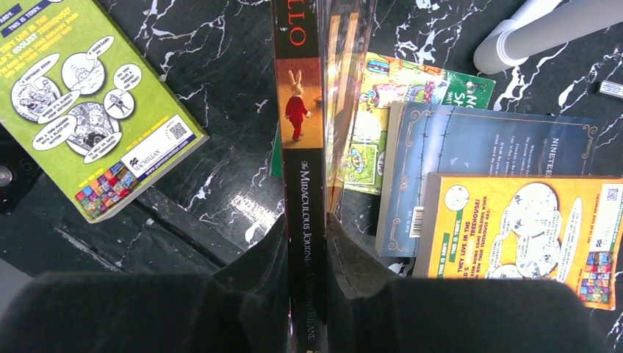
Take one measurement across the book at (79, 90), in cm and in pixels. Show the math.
Real size ≈ 13.3 cm
Endpoints: (18, 141), (133, 47)
Size in the image = sqrt((133 - 18)^2 + (141 - 47)^2) = 149 px
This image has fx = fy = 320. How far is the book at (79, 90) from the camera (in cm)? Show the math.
Depth = focal length * real size / size in the image = 320 * 13.3 / 149 = 28.6 cm
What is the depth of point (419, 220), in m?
0.298
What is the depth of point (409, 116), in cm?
26.8
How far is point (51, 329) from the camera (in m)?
0.030
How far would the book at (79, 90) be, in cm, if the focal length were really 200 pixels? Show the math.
Depth = focal length * real size / size in the image = 200 * 13.3 / 149 = 17.9 cm
